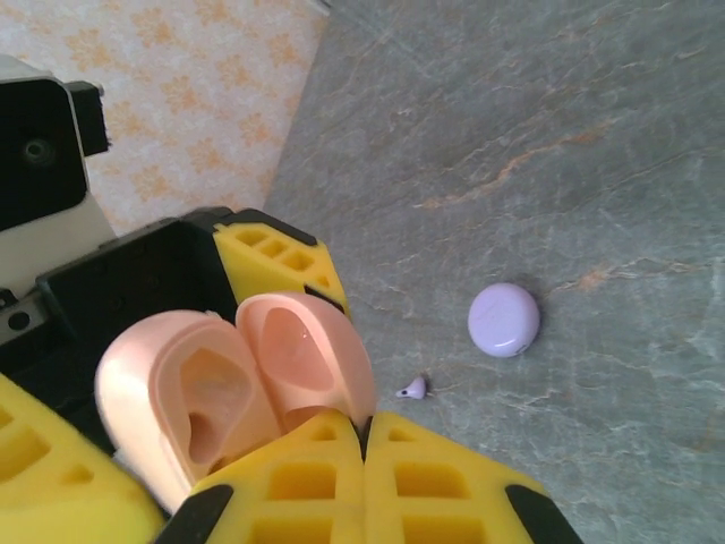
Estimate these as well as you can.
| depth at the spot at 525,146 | 33.2cm |
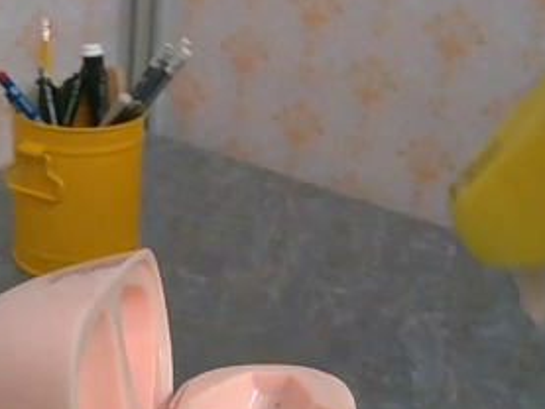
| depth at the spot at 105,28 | 82.2cm |
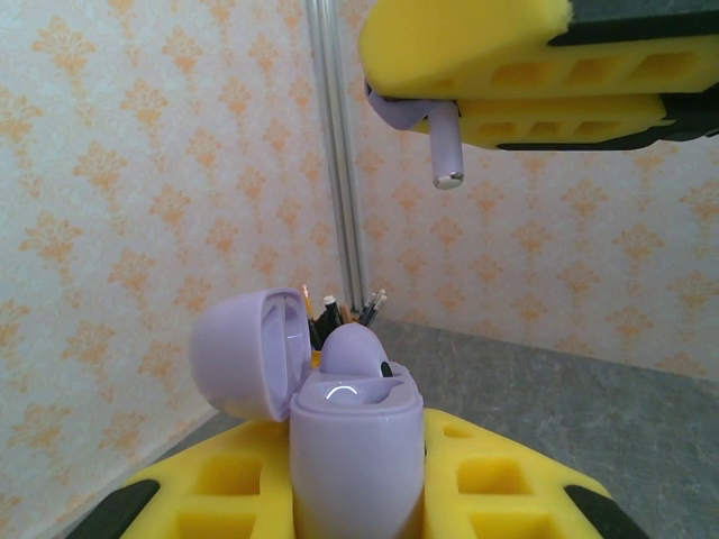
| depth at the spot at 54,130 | 44.8cm |
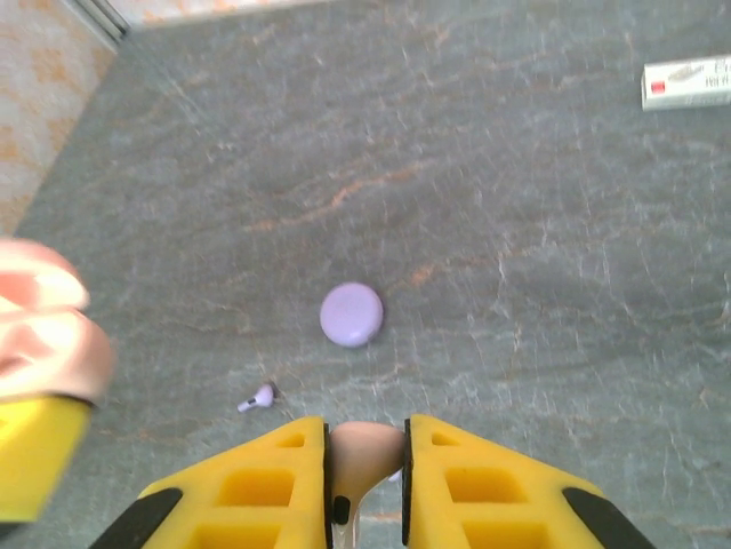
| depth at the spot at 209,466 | 7.0cm |
